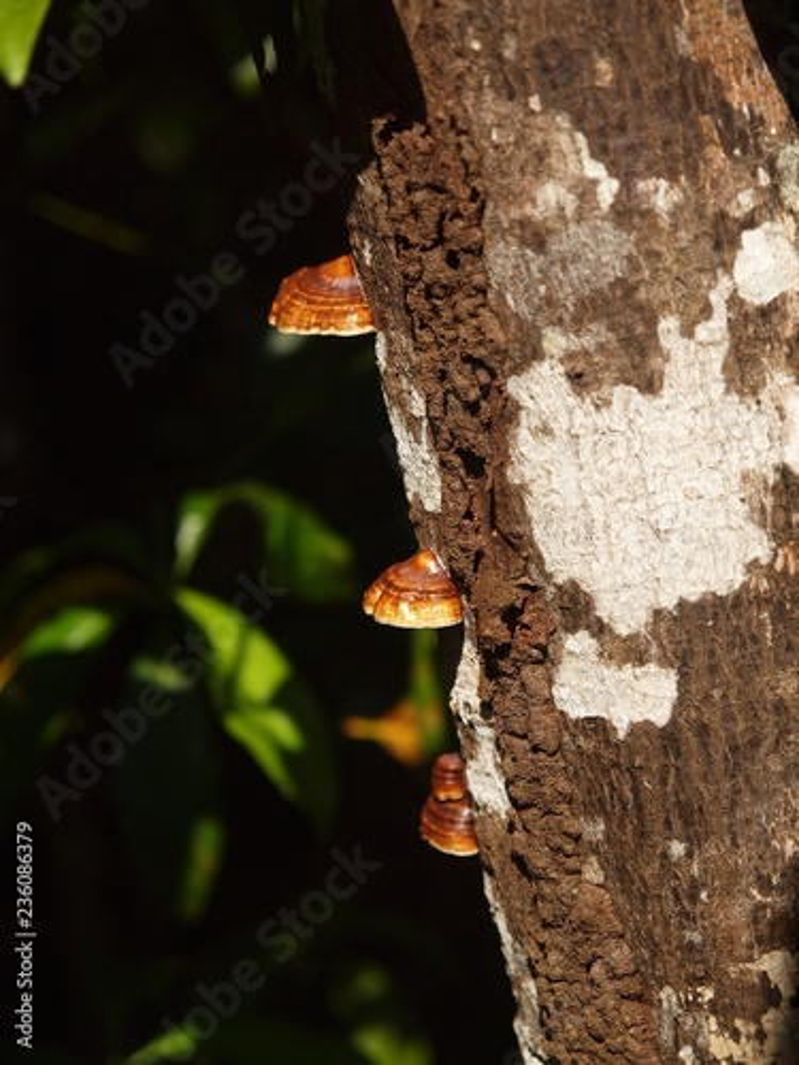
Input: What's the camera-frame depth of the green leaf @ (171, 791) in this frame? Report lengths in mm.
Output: 927
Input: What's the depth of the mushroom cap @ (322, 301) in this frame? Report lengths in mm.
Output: 745
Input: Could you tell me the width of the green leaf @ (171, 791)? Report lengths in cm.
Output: 5.0
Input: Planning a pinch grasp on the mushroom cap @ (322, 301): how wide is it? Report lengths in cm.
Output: 3.7
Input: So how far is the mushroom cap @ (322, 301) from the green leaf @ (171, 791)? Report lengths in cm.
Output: 30.2
